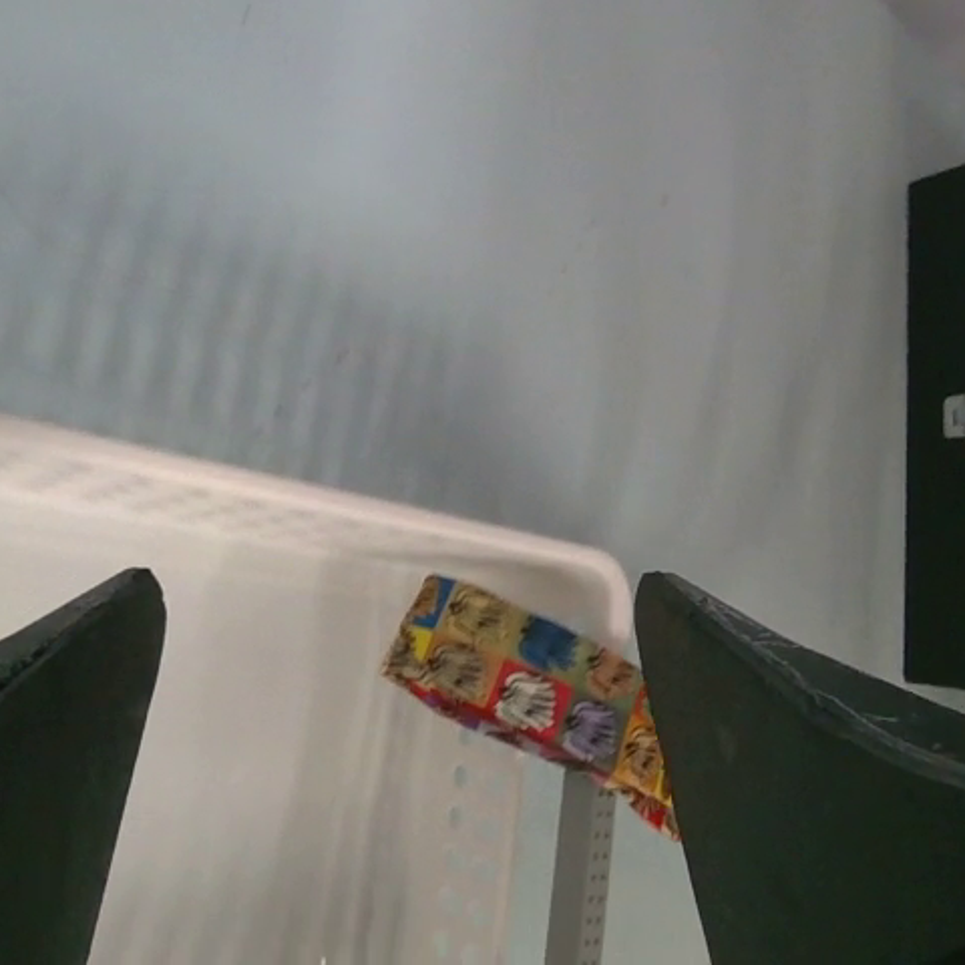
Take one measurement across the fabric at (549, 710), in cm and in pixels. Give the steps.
True size ~ 3.8 cm
Edges: (528, 751), (587, 639)
Size in the image = sqrt((587 - 528)**2 + (751 - 639)**2) = 127 px
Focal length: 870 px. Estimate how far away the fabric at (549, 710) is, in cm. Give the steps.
Depth = focal length * true size / size in the image = 870 * 3.8 / 127 = 26.0 cm
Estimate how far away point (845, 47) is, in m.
0.55
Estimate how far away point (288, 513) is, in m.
0.23
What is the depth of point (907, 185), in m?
0.59
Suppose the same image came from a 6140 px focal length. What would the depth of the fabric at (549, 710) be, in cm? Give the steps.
Depth = focal length * true size / size in the image = 6140 * 3.8 / 127 = 183.7 cm
